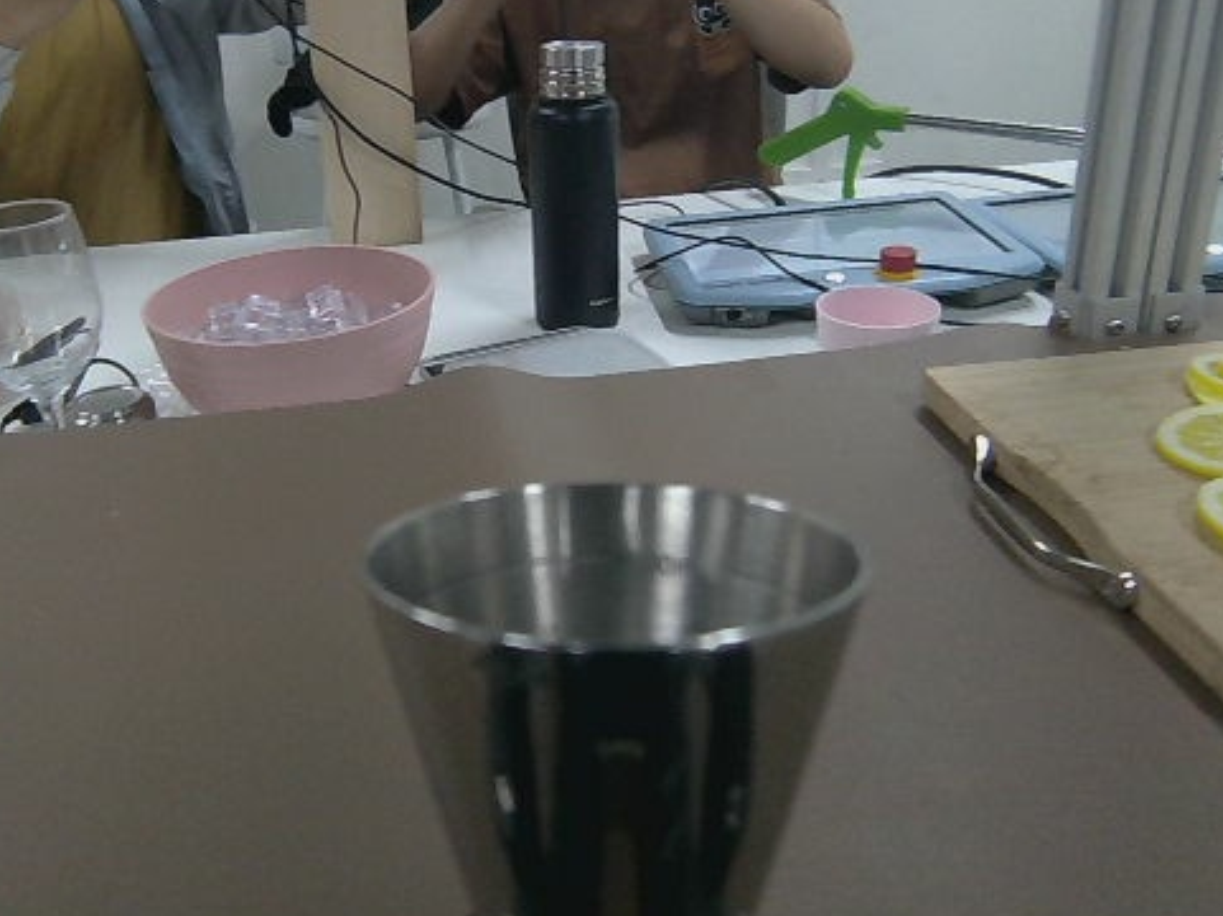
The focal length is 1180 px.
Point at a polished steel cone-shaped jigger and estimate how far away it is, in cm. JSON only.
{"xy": [616, 652], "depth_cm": 16.5}
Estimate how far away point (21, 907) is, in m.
0.324
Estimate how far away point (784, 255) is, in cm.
100.1
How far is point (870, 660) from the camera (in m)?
0.400
